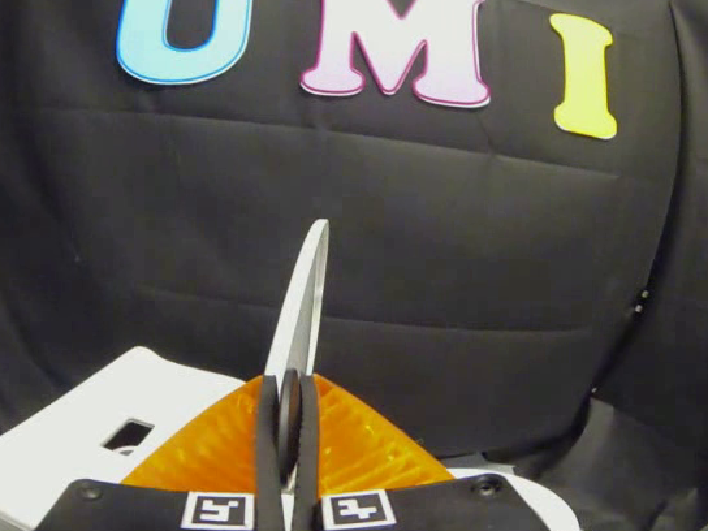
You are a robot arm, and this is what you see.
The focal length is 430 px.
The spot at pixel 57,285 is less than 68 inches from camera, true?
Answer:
yes
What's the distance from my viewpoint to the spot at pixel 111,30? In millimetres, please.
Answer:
641
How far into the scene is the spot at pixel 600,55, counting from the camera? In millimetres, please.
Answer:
683
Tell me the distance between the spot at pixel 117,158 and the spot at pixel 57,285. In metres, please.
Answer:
0.350
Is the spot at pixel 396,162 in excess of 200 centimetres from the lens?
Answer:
no
